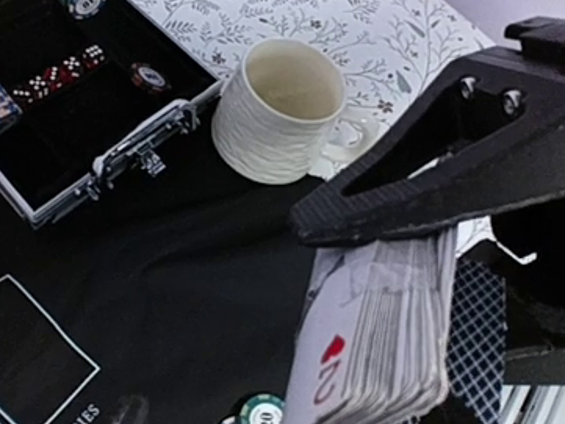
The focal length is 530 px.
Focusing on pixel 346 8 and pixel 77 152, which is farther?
pixel 346 8

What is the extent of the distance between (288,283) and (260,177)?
0.092 metres

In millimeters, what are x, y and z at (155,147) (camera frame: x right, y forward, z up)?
(-104, 428, 52)

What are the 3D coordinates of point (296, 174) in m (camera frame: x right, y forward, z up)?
(0.012, 0.451, 0.032)

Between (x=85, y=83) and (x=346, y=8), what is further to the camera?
(x=346, y=8)

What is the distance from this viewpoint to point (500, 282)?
0.489 feet

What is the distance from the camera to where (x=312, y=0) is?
23.40 inches

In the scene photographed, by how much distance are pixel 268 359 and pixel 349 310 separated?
295 mm

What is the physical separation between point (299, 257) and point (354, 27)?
1.018ft

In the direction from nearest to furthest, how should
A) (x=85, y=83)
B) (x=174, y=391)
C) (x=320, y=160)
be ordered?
(x=174, y=391) < (x=85, y=83) < (x=320, y=160)

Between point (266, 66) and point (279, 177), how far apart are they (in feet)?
0.303

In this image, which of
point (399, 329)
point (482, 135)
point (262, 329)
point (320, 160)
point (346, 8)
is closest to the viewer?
point (399, 329)

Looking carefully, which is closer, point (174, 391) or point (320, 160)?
point (174, 391)

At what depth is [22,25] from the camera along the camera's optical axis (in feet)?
1.395

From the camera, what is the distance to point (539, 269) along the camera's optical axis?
154 mm

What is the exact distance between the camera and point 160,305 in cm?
37.3

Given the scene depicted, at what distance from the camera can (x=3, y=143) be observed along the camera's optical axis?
372mm

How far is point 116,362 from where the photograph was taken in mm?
345

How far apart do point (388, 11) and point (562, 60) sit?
554 millimetres

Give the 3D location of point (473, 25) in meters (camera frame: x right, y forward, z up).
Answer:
(0.270, 0.685, 0.257)

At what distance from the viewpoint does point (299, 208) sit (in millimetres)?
135

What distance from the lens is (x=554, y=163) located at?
105 mm

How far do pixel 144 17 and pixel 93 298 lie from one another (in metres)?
0.259
